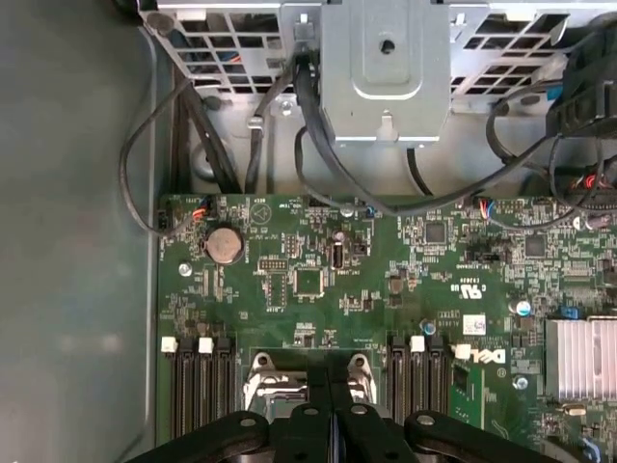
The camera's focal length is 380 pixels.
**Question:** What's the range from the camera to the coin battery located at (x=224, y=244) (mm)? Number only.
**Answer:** 218

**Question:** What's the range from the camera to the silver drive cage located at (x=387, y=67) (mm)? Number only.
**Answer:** 143

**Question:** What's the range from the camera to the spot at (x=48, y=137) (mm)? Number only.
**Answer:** 134

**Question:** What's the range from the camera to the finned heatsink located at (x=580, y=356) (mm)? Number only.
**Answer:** 208

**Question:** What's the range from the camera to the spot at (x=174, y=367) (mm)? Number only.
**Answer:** 219

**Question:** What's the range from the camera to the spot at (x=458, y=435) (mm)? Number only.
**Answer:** 101

